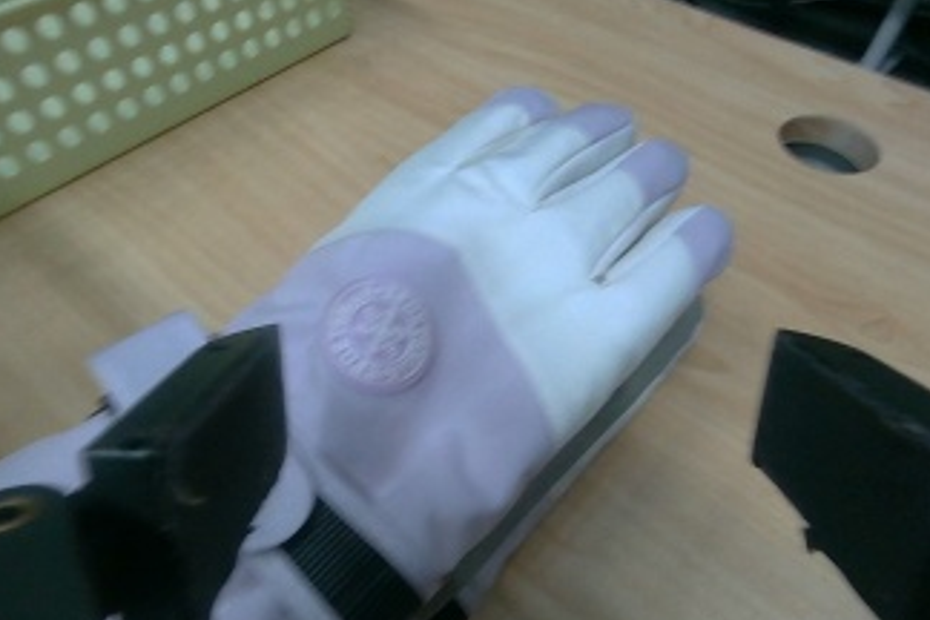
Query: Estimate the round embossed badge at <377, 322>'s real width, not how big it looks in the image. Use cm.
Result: About 2.8 cm, judging by the image.
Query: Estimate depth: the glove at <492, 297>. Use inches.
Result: The depth is 6.6 in.
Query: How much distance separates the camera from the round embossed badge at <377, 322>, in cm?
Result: I'd say 15.7 cm.
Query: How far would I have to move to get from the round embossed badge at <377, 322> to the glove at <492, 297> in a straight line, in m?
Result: It comes to 0.032 m.
